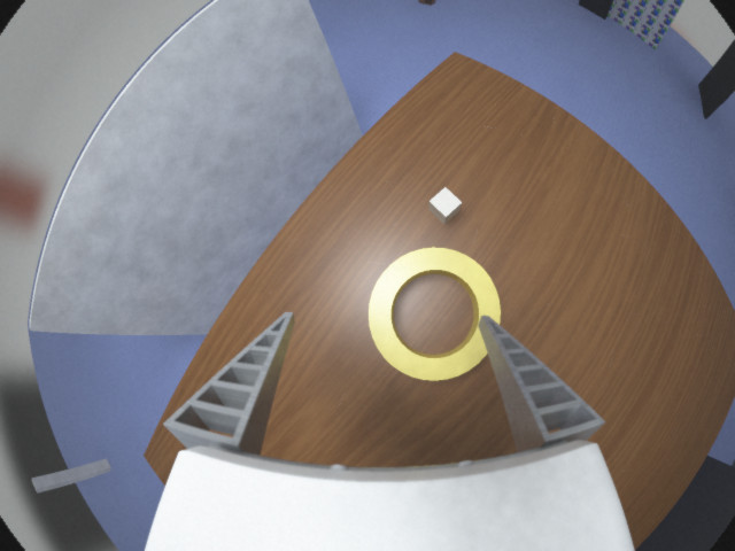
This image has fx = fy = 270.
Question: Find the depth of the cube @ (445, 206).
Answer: 239 millimetres.

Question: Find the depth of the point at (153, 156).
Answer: 349 millimetres.

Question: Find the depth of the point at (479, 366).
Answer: 231 millimetres.

